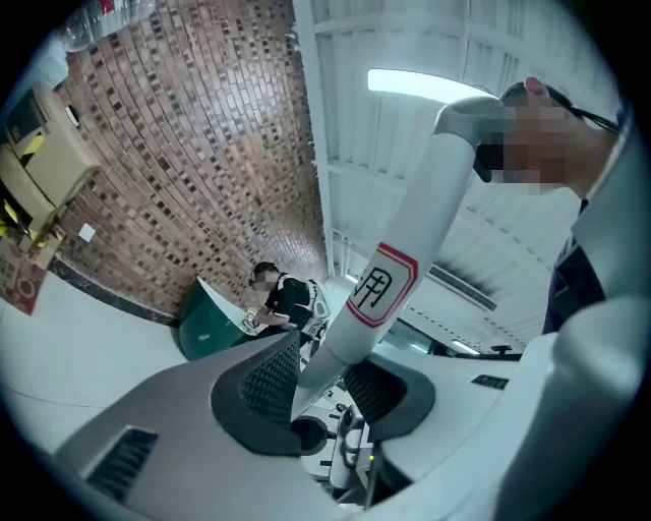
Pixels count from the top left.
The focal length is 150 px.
> What depth does the camera see the point at (351, 284) at?
(a) 4.40 m
(b) 2.11 m
(c) 9.15 m
a
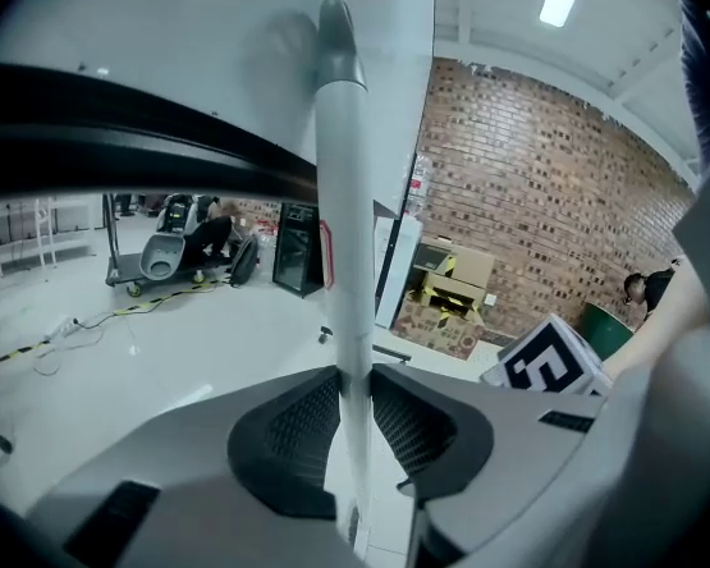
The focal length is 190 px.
> What depth does the camera see the point at (452, 310) at?
(a) 4.11 m
(b) 1.20 m
(c) 0.65 m
(d) 2.22 m
b
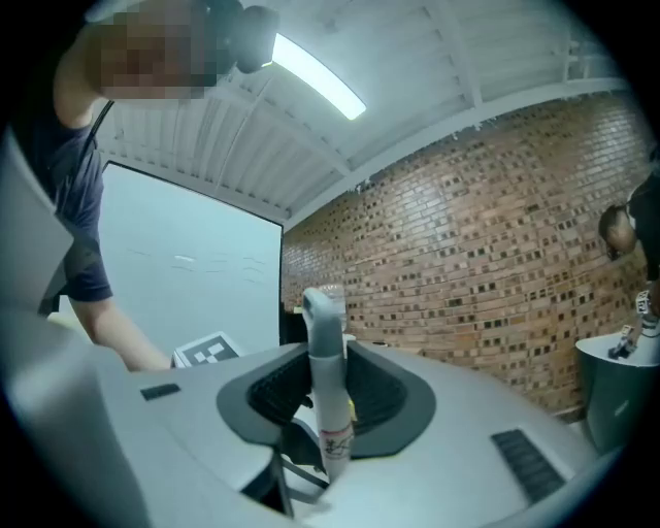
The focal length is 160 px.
> What depth does the camera see the grey-white handle at pixel (328, 361) at?
(a) 0.09 m
(b) 0.06 m
a
